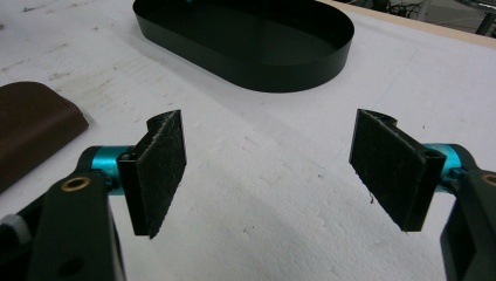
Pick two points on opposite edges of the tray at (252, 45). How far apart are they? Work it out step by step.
Real size ≈ 21.2 cm
Edge pixels: (160, 46), (350, 46)
Size in pixels = 350 - 160 = 190 px
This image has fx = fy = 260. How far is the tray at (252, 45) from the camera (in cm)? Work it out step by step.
Distance = focal length × real size / size in pixels = 260 × 21.2 / 190 = 29.0 cm
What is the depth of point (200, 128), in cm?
21.3
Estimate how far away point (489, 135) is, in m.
0.190
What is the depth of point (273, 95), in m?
0.237
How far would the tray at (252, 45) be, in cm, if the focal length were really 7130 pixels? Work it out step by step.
Distance = focal length × real size / size in pixels = 7130 × 21.2 / 190 = 795.6 cm
